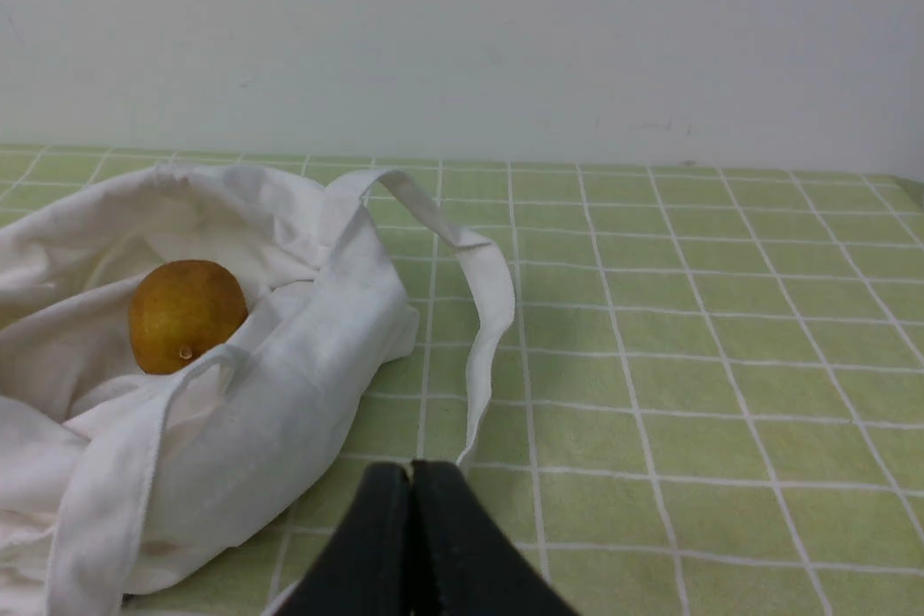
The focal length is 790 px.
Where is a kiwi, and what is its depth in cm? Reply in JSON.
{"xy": [185, 314], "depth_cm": 33.0}
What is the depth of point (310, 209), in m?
0.375
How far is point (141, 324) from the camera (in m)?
0.335
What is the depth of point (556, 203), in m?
0.552
